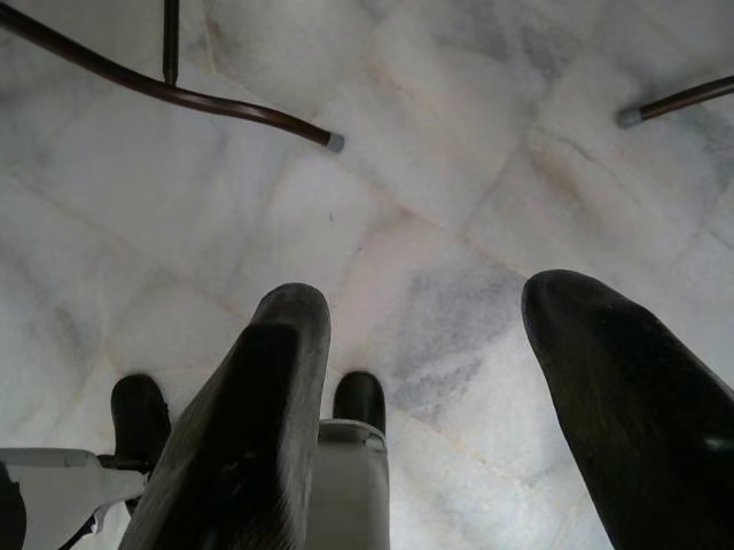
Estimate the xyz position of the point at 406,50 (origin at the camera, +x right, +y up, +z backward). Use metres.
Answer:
(0.060, 0.338, -0.704)

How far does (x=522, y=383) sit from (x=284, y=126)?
478 mm

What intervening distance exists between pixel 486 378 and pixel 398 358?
12.6cm

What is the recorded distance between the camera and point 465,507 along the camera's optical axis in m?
0.629

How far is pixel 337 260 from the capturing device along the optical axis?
0.670m

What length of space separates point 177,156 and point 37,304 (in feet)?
0.976

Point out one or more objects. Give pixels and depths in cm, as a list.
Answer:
- floor [436, 172]: 68.2 cm

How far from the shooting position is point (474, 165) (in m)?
0.683

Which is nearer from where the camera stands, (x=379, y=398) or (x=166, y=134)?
(x=379, y=398)

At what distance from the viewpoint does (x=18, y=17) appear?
0.440 metres

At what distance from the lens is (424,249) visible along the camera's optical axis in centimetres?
66.9

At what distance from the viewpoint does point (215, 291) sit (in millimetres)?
669

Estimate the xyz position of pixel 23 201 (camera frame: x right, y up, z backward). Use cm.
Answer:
(-52.0, 10.6, -69.3)

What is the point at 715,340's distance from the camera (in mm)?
649

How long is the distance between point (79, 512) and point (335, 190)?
479mm

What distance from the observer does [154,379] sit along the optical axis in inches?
25.87
